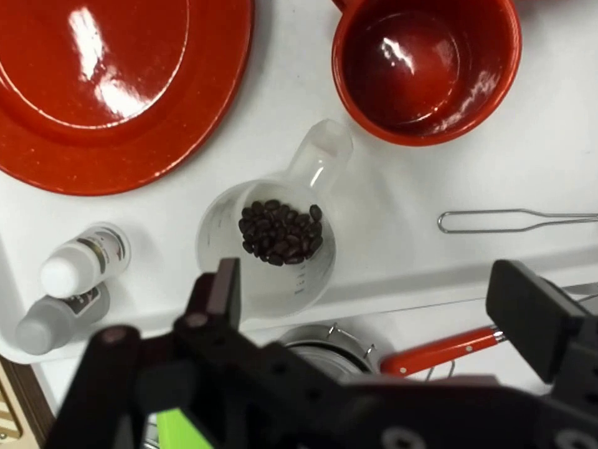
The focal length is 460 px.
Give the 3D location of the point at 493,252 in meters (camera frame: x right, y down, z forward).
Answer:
(0.141, 0.020, 0.341)

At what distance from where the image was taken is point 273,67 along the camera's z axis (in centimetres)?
32.2

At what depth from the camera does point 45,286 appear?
0.949 ft

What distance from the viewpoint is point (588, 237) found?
0.332 metres

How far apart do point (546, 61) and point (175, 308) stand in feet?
1.052

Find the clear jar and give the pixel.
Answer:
[269, 284]

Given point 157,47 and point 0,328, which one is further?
point 0,328

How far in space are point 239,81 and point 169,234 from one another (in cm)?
13.1

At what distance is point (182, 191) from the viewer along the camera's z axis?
34.6 centimetres

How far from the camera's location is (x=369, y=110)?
1.020 feet

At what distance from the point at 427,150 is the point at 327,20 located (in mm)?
113

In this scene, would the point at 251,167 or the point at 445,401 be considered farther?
the point at 251,167

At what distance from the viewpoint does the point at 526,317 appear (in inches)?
5.44

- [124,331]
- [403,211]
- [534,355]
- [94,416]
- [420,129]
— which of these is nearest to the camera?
[94,416]

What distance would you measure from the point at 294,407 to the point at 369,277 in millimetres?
274

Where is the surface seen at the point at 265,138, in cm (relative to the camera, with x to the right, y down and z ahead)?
(-2.5, -6.3, 33.3)

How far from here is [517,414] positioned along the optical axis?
0.088m

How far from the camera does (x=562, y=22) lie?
30.1 centimetres
